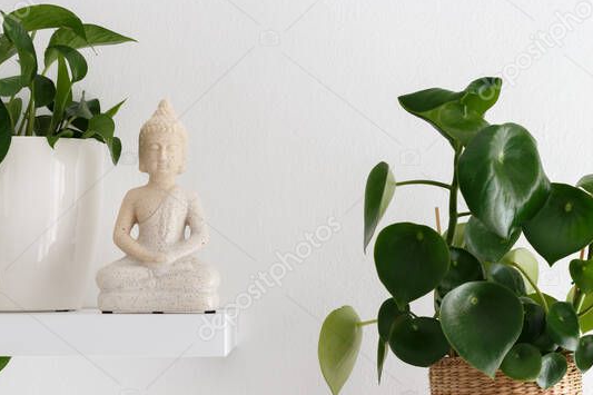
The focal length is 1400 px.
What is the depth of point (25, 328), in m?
1.205
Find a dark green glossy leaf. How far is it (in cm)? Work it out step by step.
Location: (502, 177)
Edge pixels: (497, 125), (509, 236)
Apparent size = √((509 - 497)² + (236 - 125)²) = 112 px
Real size ≈ 8.7 cm
Distance = focal length · real size / apparent size = 1400 · 8.7 / 112 = 108.7 cm
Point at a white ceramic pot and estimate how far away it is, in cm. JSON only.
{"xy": [25, 227], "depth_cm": 123.0}
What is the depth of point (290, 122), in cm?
137.2
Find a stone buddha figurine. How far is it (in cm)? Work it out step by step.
Location: (158, 231)
Edge pixels: (156, 309), (166, 100)
Apparent size = √((166 - 156)² + (309 - 100)²) = 209 px
Real size ≈ 18.5 cm
Distance = focal length · real size / apparent size = 1400 · 18.5 / 209 = 123.9 cm
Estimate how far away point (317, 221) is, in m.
1.369
